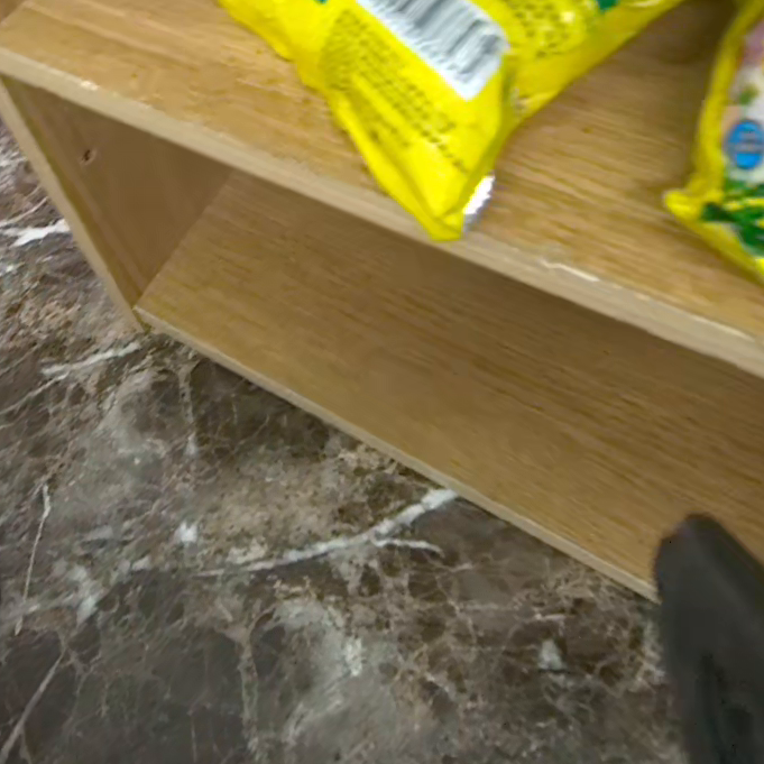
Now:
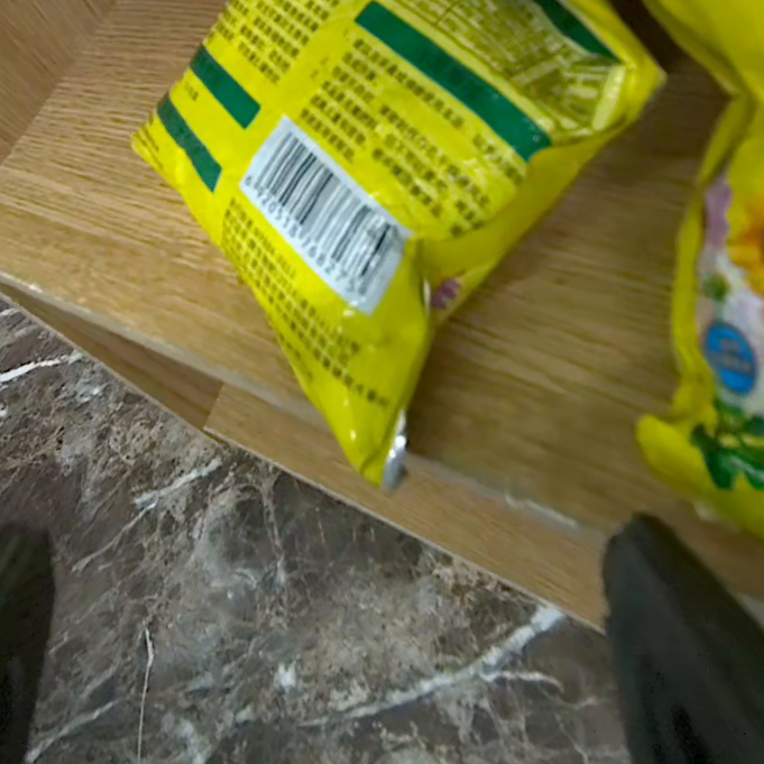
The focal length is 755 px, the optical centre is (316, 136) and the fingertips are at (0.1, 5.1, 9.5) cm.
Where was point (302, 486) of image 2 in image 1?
[222, 372]
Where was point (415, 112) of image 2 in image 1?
out of view
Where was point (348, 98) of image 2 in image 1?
out of view
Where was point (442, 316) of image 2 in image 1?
[512, 123]
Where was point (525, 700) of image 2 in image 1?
[410, 562]
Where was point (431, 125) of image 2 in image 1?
out of view
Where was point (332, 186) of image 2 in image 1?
[448, 3]
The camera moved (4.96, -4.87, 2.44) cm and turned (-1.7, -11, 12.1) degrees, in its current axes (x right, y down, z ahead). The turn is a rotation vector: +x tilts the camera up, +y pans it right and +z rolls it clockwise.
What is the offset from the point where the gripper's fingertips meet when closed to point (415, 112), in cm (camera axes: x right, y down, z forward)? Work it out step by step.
In image 1: out of view, so can't triangulate
Depth by eye ≈ 13.0 cm
Right of the camera = (x - centre x) · depth / focal length = (415 - 316) · 13.0 / 755 = 1.7 cm
Down from the camera = (y - centre y) · depth / focal length = (112 - 136) · 13.0 / 755 = -0.4 cm
Offset = (right, down, depth) - fingertips = (1.7, -0.4, 13.0) - (0.1, 5.1, 9.5) = (1.6, -5.5, 3.5) cm
If I closed now, would that point be between the fingertips? no
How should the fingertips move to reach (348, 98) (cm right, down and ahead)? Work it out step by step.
In image 1: out of view, so can't triangulate
Depth by eye ≈ 13.8 cm
Right of the camera = (x - centre x) · depth / focal length = (348 - 316) · 13.8 / 755 = 0.6 cm
Down from the camera = (y - centre y) · depth / focal length = (98 - 136) · 13.8 / 755 = -0.7 cm
Offset = (right, down, depth) - fingertips = (0.6, -0.7, 13.8) - (0.1, 5.1, 9.5) = (0.5, -5.8, 4.3) cm
If I closed now, would that point be between the fingertips? no
